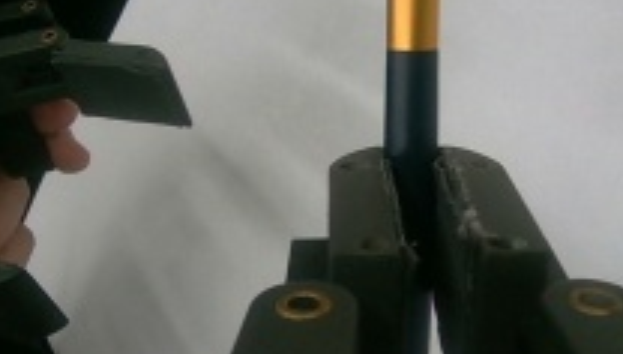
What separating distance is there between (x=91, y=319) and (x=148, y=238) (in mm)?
61

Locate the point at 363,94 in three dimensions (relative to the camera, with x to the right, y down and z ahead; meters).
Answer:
(0.020, -0.031, 0.246)

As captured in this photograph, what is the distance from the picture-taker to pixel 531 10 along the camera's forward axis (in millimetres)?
199

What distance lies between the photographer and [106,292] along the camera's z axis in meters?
0.350

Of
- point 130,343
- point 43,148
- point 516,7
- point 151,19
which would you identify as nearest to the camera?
point 516,7

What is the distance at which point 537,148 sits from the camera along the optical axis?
0.598 feet

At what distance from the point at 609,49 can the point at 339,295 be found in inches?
5.42

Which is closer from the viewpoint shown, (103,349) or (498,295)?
(498,295)

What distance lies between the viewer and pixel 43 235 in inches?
17.14

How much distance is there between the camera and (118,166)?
15.22 inches

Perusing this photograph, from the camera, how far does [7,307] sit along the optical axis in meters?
0.149

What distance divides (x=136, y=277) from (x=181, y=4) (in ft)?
0.515

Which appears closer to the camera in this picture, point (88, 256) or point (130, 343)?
point (130, 343)

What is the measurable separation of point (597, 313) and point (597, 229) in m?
0.101

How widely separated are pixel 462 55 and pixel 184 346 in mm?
169

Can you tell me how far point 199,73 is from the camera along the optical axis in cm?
34.5

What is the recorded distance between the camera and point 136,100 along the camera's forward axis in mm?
205

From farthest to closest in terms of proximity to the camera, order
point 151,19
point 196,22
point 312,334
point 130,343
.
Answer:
point 151,19
point 196,22
point 130,343
point 312,334

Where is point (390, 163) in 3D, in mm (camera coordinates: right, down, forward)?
(11, -2, 90)

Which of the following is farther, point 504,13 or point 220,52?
point 220,52

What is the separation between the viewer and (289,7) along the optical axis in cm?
30.3

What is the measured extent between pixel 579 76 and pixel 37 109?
169 mm

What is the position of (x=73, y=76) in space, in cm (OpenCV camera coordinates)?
(-7.0, -2.9, 20.2)
